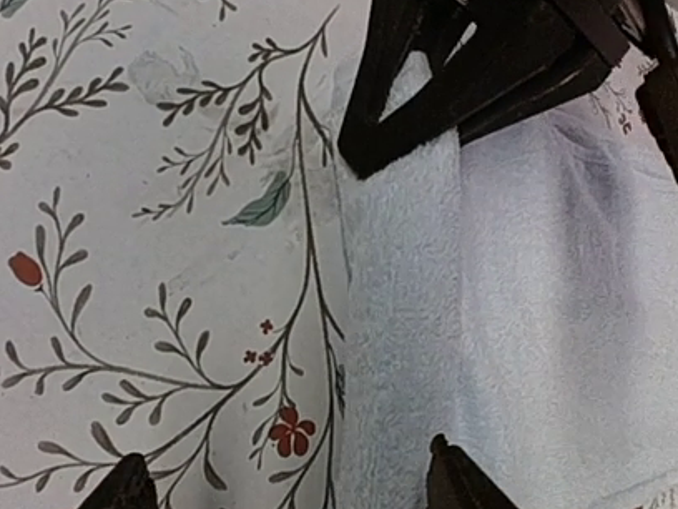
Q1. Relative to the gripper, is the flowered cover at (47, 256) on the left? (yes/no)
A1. Yes.

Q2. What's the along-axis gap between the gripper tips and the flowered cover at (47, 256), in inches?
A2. 2.5 in forward.

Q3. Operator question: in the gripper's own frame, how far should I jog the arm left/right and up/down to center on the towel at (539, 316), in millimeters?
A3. Move the gripper 95 mm to the right and 41 mm down.

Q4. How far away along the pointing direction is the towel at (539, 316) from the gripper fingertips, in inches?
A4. Roughly 3.7 in ahead of the tips.

